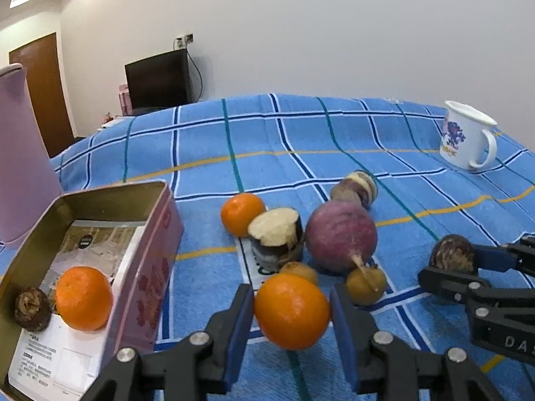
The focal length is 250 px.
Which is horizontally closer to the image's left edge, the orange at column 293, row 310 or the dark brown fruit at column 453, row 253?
the orange

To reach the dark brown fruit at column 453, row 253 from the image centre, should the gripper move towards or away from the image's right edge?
towards

